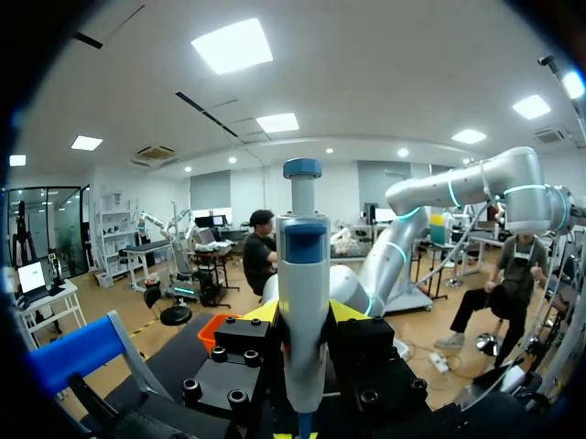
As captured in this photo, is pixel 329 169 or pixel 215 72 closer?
pixel 215 72

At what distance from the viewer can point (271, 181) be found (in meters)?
5.257

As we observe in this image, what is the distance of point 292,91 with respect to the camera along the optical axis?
194.7 centimetres

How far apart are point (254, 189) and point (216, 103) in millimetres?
3449

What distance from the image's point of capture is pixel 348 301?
1.064ft

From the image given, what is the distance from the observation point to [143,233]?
7.307 feet

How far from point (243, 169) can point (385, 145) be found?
387.4 cm

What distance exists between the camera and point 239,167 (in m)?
5.214

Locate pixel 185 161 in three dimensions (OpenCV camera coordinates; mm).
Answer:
(-2676, -1548, 3671)

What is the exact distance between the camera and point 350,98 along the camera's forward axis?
6.840 feet

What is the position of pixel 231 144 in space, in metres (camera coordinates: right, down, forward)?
(-1.459, -1.740, 3.520)

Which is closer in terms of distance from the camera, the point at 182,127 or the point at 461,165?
the point at 182,127

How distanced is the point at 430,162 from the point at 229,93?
5569mm

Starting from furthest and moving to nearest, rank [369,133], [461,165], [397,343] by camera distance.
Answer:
[461,165], [369,133], [397,343]

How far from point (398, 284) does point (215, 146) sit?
13.788ft

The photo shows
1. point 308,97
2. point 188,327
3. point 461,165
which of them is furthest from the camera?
point 461,165

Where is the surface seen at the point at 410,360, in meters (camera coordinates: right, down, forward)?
(0.861, 1.053, 1.109)

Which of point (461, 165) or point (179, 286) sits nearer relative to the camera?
point (179, 286)

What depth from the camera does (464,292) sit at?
1996 millimetres

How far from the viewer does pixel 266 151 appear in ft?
13.323

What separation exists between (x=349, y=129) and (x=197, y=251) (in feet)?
10.471

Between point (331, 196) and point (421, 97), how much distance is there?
364.5 cm

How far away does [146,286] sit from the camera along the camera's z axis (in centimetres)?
209.8
